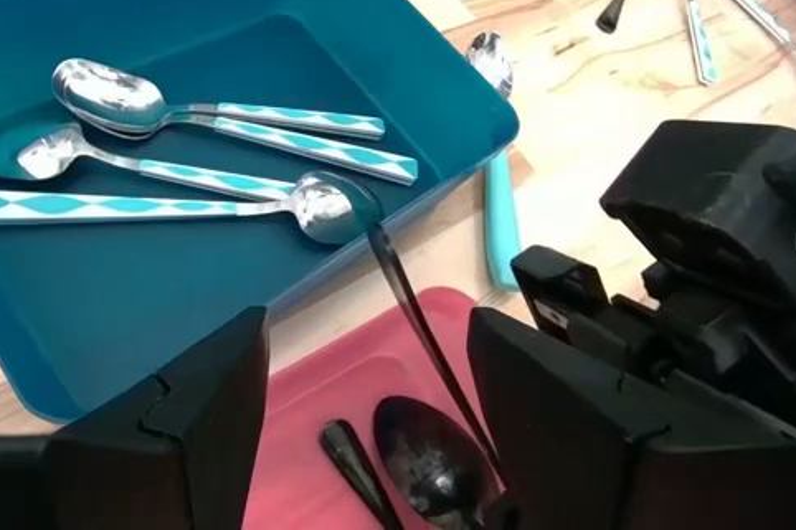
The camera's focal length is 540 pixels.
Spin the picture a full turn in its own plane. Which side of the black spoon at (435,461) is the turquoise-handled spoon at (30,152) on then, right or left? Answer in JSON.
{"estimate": "left"}

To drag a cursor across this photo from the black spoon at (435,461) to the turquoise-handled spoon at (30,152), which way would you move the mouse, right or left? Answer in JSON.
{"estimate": "left"}

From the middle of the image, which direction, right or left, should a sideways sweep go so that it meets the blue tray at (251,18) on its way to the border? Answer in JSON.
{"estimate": "left"}

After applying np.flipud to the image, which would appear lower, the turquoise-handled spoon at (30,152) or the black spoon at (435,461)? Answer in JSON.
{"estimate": "the turquoise-handled spoon"}

